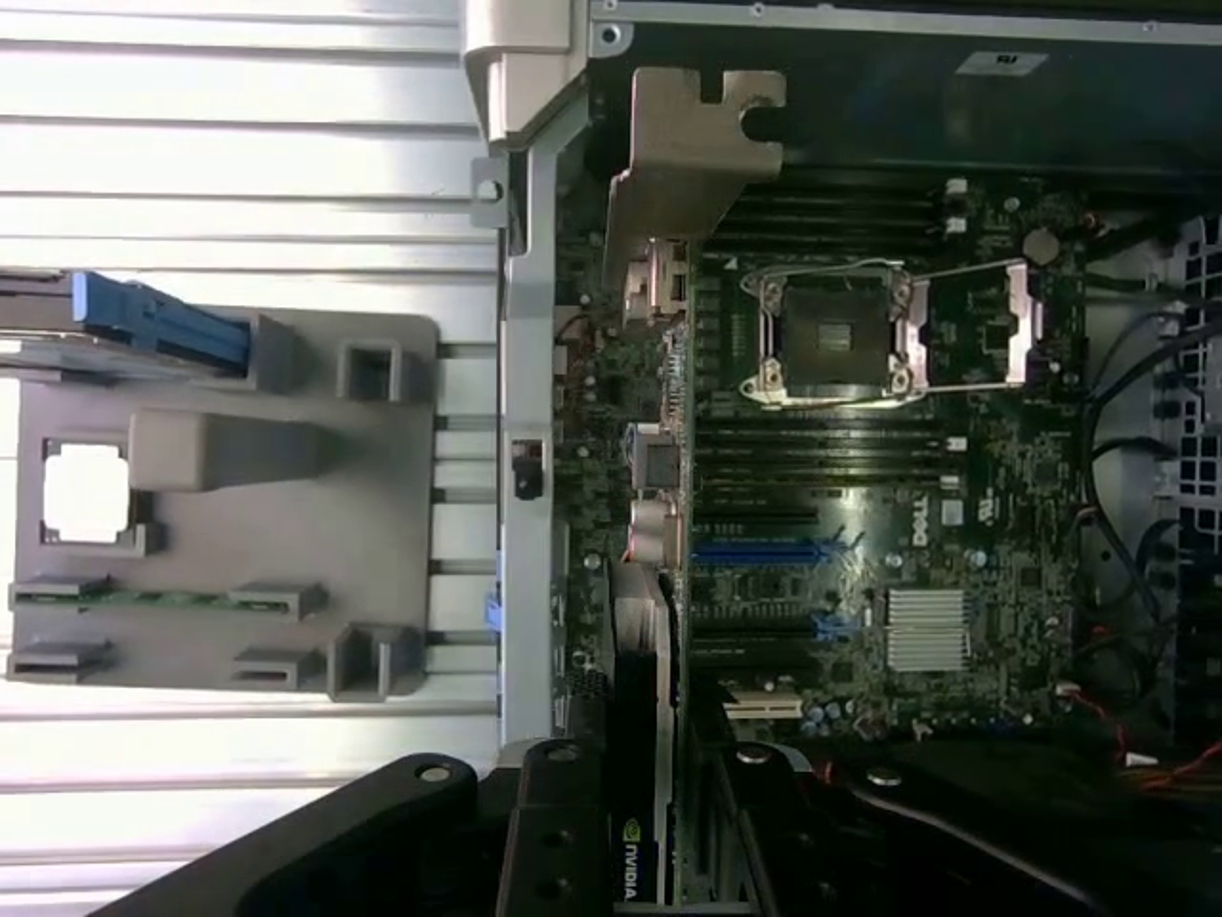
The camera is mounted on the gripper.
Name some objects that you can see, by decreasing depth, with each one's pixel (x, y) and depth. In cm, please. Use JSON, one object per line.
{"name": "green motherboard", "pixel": [905, 566], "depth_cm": 41.0}
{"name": "gray plastic tray", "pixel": [277, 537], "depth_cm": 40.8}

